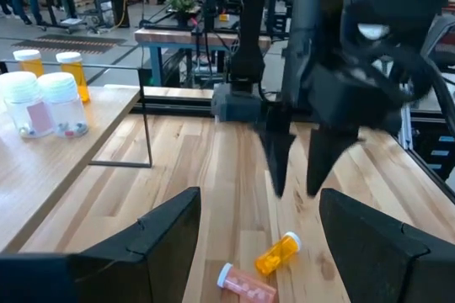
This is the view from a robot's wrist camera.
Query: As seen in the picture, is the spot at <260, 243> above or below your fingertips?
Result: The spot at <260, 243> appears below the fingertips in the picture.
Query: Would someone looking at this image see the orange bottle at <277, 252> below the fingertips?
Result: Yes.
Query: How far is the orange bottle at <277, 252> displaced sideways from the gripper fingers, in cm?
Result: 3.5 cm right, roughly.
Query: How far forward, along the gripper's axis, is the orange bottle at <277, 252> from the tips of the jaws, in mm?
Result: Approximately 184 mm.
